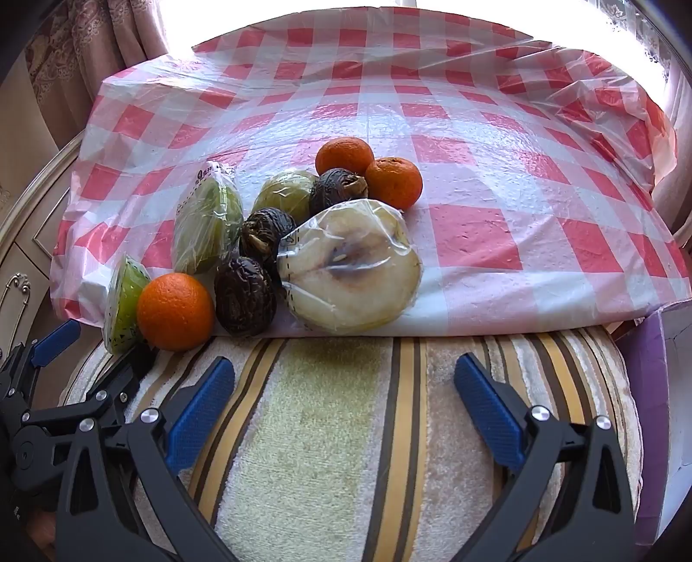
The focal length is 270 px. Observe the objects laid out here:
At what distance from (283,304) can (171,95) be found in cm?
44.4

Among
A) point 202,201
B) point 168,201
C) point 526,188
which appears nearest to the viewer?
point 202,201

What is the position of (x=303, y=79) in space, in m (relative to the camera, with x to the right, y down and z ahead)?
(-0.079, -0.391, 0.394)

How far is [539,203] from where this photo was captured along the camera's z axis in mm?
169

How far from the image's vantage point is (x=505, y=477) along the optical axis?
0.064m

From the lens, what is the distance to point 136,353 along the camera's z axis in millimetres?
112

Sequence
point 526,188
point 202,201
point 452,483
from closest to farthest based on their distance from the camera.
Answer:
point 452,483
point 202,201
point 526,188

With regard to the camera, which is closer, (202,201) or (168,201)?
(202,201)

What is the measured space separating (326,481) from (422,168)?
218mm

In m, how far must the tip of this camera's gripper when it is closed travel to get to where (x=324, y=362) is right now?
0.018

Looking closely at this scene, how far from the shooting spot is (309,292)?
0.370ft

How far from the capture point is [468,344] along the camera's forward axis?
0.119 metres

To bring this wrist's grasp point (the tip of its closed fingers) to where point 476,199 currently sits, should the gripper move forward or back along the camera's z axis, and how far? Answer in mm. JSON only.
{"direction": "forward", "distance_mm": 45}

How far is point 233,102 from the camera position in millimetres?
358

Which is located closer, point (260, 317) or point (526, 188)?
point (260, 317)

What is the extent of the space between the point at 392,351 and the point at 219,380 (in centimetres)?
7.7

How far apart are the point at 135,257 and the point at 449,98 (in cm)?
45.1

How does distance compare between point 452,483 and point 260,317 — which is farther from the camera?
point 260,317

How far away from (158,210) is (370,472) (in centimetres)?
28.0

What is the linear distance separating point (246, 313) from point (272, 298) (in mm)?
15

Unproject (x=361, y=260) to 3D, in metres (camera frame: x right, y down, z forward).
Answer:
(0.007, -0.010, 0.112)

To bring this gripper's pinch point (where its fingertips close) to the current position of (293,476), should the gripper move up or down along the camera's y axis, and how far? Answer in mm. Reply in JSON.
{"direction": "down", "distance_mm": 30}

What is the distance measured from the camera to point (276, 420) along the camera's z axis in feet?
0.299

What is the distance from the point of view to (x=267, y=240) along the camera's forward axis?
5.15 inches

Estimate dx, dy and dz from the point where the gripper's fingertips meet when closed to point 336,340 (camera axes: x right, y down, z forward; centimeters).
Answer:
(-0.5, -1.0, -0.5)

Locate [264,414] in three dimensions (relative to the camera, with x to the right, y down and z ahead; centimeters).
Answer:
(-3.2, 5.1, 9.3)

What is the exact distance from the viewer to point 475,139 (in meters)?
0.227
